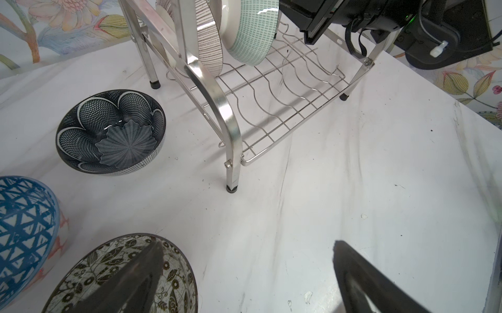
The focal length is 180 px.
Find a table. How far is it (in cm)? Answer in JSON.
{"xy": [325, 190], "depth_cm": 28.0}
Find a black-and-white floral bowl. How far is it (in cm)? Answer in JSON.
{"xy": [179, 282], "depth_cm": 18.6}
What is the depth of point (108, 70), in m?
0.324
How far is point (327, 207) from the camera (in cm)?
26.8
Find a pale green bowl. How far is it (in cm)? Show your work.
Location: (252, 35)
Edges: (239, 25), (274, 35)
Size in pixels = sqrt((274 - 239)**2 + (35 - 25)**2) = 36 px
True size ~ 4.4 cm
Depth = focal length * true size / size in pixels = 180 * 4.4 / 36 = 22.0 cm
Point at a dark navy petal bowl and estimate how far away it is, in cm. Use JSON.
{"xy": [108, 132], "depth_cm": 24.9}
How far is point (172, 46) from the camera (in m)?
0.152
